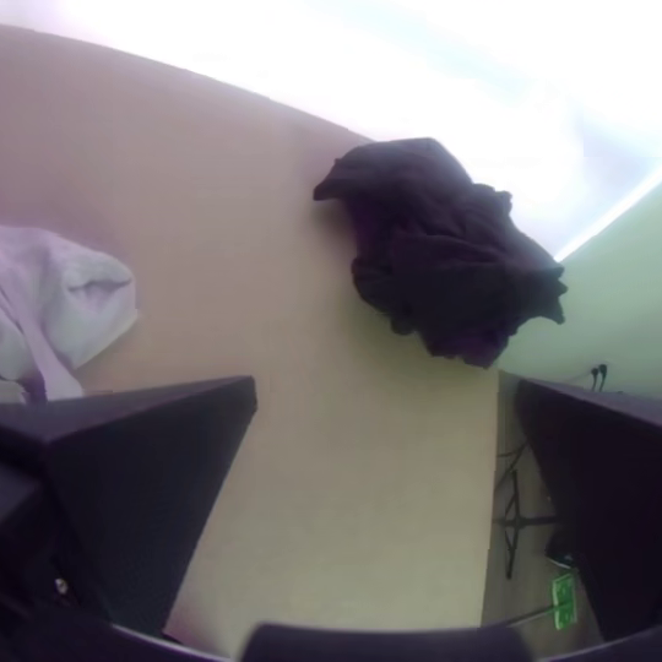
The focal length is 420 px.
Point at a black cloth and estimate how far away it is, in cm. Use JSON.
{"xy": [459, 276], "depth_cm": 38.2}
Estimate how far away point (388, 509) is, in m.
0.34
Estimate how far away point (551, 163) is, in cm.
70.3
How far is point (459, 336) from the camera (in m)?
0.41
